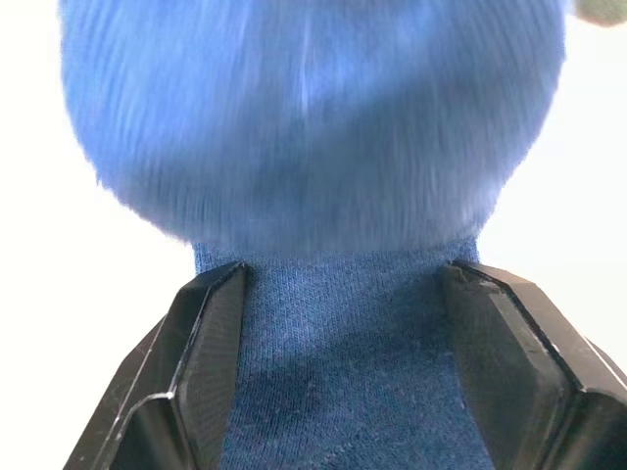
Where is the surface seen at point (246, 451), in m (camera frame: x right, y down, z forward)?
(-0.015, 0.052, 0.091)

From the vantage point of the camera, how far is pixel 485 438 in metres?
0.07

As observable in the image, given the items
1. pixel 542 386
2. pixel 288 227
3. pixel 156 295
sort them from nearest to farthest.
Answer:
pixel 542 386 → pixel 288 227 → pixel 156 295

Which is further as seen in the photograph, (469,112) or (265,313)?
(265,313)

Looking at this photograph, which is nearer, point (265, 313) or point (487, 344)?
point (487, 344)

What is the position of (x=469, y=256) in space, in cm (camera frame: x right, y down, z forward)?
(4.1, 0.5, 9.8)

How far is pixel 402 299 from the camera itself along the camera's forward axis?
9.7 centimetres

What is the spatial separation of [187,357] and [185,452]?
1.6 cm

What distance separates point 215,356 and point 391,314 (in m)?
0.04

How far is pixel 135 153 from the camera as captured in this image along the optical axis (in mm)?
64

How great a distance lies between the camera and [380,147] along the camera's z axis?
65mm

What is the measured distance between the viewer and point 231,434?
9.2 centimetres

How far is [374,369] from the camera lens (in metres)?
0.10

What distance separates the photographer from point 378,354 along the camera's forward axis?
0.313 feet

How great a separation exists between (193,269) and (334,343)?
0.04m

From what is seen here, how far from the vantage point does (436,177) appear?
0.07m

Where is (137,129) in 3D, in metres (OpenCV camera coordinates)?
(-0.028, -0.017, 0.062)

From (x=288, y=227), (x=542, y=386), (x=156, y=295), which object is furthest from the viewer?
(x=156, y=295)

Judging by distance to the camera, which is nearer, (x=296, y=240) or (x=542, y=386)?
(x=542, y=386)

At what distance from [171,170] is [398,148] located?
3.9cm

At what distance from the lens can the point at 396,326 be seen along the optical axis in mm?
96

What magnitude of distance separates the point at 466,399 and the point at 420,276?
0.098 feet

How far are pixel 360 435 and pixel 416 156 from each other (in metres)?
0.07
